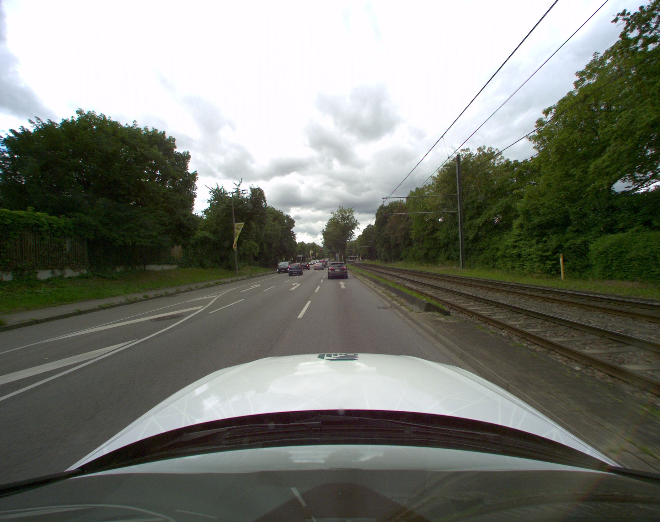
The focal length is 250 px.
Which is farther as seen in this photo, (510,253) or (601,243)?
(510,253)

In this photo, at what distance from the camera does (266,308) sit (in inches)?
331

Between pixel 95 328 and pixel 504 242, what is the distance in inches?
947

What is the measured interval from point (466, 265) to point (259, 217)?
2603 centimetres

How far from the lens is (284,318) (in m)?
6.75

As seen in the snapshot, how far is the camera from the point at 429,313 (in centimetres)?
639

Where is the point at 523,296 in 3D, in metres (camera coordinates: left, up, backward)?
(-7.42, -1.42, -9.72)

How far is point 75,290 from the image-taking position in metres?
12.8

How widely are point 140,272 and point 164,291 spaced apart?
20.2 feet

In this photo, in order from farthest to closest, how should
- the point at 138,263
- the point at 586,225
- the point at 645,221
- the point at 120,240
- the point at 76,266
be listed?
the point at 138,263 → the point at 120,240 → the point at 76,266 → the point at 586,225 → the point at 645,221

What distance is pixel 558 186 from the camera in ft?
50.5

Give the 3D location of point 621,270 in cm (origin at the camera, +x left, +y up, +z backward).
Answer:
(-1220, -47, -1052)

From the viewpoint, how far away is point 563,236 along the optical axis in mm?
14309

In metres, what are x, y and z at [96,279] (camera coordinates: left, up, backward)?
(14.61, -1.22, -15.12)

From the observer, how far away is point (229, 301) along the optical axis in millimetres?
10142

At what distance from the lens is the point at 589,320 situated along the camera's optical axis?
5.93 metres

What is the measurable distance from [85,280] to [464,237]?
28.9 meters

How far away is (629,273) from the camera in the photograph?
33.4ft

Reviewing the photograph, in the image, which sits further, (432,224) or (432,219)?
(432,219)

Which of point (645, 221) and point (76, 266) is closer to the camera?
point (645, 221)

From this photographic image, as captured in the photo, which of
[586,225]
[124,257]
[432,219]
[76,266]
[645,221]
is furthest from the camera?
[432,219]

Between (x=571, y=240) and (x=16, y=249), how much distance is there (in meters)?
27.9

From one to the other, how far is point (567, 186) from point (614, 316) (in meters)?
12.0
